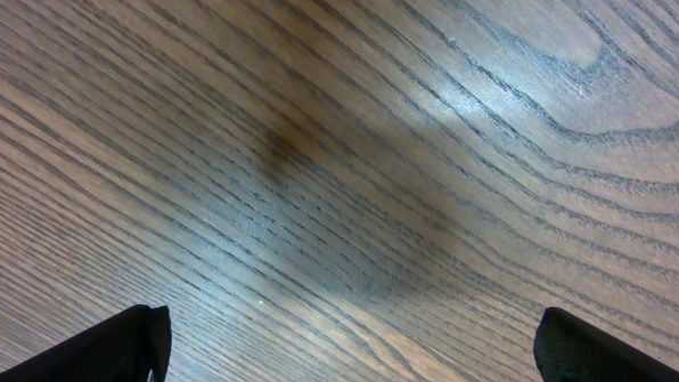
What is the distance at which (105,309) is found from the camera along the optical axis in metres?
0.156

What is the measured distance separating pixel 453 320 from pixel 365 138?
0.082 meters

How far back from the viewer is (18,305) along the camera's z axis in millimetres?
158

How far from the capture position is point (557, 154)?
0.402 feet

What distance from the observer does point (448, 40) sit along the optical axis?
4.43 inches

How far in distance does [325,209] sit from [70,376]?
0.086 m

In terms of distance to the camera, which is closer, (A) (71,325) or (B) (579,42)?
(B) (579,42)

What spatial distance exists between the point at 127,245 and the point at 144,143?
4.4 cm

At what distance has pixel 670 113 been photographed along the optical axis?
0.380 feet

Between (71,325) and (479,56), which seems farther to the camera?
(71,325)

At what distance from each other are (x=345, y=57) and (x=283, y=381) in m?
0.139

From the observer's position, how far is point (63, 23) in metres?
0.118

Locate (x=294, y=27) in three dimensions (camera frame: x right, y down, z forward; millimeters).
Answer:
(-14, -50, 114)

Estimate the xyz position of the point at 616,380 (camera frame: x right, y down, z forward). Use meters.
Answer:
(0.051, 0.035, 0.067)

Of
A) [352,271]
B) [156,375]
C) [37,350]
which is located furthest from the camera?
[37,350]

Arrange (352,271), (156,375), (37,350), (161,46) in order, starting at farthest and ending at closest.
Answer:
1. (37,350)
2. (352,271)
3. (161,46)
4. (156,375)

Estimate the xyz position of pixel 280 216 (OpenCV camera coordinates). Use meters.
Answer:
(-0.022, 0.009, 0.136)

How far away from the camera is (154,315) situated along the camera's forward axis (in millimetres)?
93

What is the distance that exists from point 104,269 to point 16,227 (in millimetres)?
37

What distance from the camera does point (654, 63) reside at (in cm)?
11.1

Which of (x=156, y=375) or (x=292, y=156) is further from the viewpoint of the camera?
(x=292, y=156)

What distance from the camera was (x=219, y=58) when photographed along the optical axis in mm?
119

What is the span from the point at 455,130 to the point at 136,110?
0.354 ft
